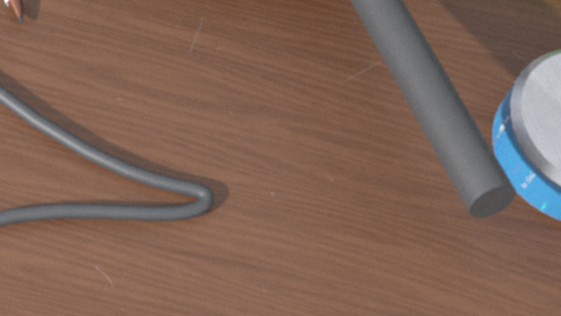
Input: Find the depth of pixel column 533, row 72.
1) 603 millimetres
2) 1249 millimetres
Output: 1
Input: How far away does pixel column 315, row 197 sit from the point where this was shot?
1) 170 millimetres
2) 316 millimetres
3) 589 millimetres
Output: 3
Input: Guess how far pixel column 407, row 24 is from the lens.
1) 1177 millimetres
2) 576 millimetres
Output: 2
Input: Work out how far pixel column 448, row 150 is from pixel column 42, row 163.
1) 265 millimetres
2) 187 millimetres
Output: 2
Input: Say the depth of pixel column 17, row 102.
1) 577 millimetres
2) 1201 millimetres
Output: 1
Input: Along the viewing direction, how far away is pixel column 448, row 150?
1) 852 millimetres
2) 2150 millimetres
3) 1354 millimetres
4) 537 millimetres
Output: 4
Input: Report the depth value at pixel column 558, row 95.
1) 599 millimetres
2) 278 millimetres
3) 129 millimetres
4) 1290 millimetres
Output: 1
